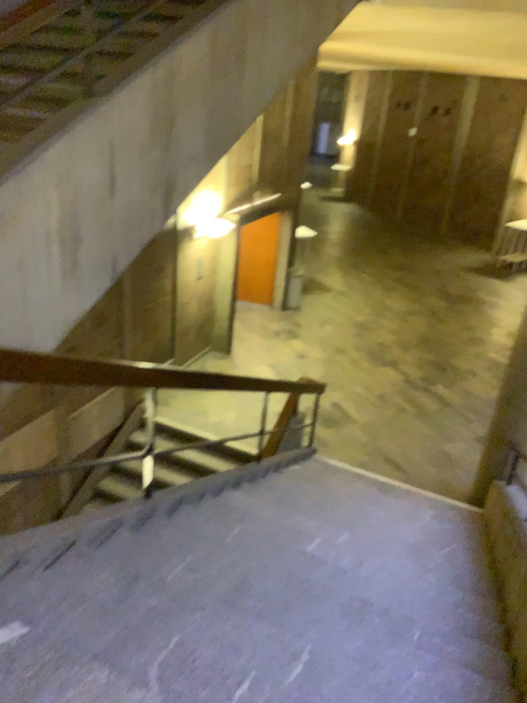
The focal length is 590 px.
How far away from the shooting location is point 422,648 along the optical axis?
8.33 ft

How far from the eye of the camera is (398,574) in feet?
11.2

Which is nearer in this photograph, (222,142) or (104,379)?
(104,379)

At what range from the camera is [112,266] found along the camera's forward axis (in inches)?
110

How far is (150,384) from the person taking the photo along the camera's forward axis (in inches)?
107

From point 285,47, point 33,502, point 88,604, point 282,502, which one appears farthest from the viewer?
point 282,502

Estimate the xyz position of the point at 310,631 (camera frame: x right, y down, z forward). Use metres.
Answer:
(0.19, 1.17, 2.39)

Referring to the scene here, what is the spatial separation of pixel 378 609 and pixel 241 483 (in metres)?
1.81

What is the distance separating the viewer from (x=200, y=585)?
101 inches

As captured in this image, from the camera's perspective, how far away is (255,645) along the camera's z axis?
2.16m

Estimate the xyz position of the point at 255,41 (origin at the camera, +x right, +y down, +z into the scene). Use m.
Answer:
(-0.04, -1.80, 3.51)

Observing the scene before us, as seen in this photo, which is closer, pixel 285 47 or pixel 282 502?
pixel 285 47

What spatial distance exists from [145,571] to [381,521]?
2.40 m

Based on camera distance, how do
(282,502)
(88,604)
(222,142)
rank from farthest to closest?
(282,502) > (222,142) > (88,604)

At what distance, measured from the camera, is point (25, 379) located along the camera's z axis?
6.95 ft

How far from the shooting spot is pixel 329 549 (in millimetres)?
3521

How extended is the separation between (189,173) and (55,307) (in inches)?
47.2

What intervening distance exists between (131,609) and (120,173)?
183 cm

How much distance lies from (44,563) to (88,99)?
1.91 meters

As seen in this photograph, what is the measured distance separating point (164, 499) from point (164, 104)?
220 cm

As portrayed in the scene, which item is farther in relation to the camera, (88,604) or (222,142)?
(222,142)

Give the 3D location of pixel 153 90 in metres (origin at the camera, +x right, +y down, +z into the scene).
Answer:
(-0.51, -1.18, 2.74)

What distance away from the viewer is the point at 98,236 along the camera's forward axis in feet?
8.57
